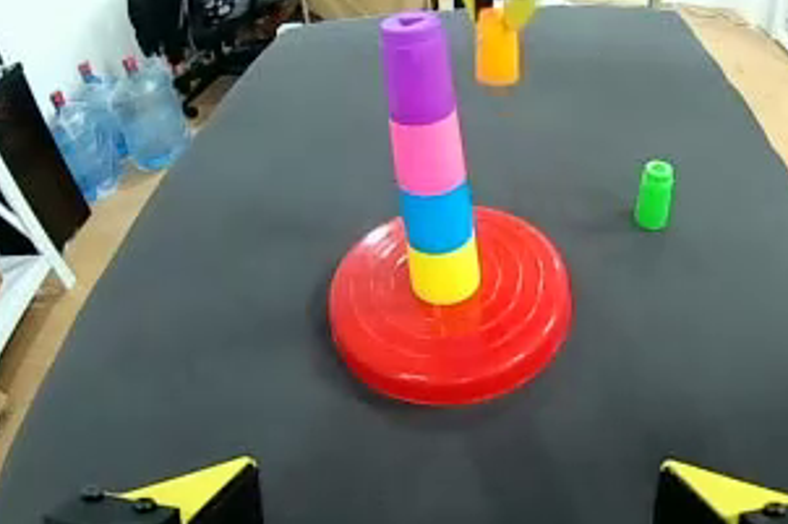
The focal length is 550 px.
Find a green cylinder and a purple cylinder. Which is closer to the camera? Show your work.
Green cylinder: pixel (653, 199), depth ≈ 42.0 cm
Purple cylinder: pixel (410, 37), depth ≈ 25.1 cm
Comparison: 25.1 < 42.0
Answer: purple cylinder
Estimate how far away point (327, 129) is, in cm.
60.3
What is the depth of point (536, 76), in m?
0.653
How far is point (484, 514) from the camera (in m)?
0.285
